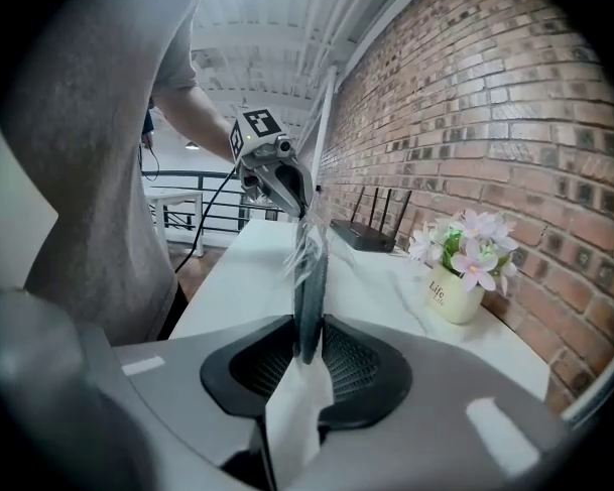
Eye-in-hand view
Q: Answer this for the image: point x=233, y=262 closer to the camera than the footwear at pixel x=311, y=284?
A: no
Q: Say whether point x=278, y=133 is located less than 10 cm from the camera that shot this.
A: no
Q: Distance, point x=278, y=133 to the footwear at pixel x=311, y=284 (centimeters)? Leave out the unit.
A: 24.6
Q: So how far away from us is point x=385, y=190 in this picture (centimeters)? Leave out the unit.
A: 68.6
Q: Camera-to-point x=369, y=258 range (centimeters)? Leave out the unit.
A: 42.6
